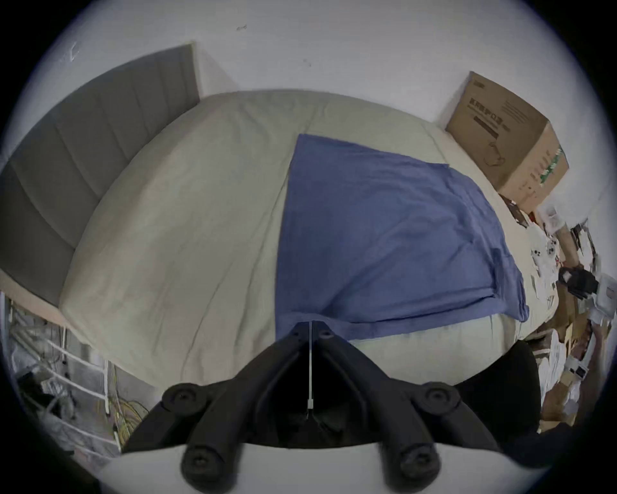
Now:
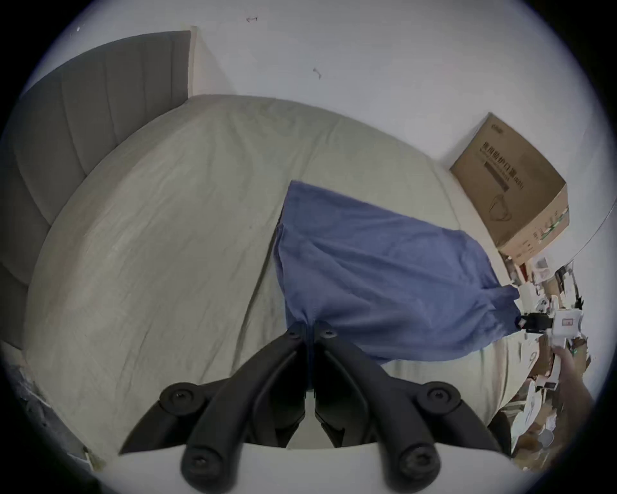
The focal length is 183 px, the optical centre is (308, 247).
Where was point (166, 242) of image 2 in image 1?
[216, 179]
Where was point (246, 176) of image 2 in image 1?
[266, 140]
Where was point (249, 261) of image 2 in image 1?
[275, 181]
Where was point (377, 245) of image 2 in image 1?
[365, 170]
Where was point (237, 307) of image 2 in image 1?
[269, 204]
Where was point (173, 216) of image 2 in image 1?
[218, 166]
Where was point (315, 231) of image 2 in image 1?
[317, 163]
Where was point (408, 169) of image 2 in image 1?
[396, 128]
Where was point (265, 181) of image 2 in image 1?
[279, 141]
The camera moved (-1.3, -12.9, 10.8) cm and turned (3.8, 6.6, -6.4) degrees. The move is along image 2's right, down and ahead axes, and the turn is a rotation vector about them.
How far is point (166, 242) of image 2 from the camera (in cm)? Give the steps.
Match in image 1: (216, 179)
Lens distortion: too large to triangulate
Depth ≈ 19.8 cm
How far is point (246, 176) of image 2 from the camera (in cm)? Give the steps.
Match in image 1: (266, 140)
Lens distortion: too large to triangulate
Depth ≈ 29.8 cm
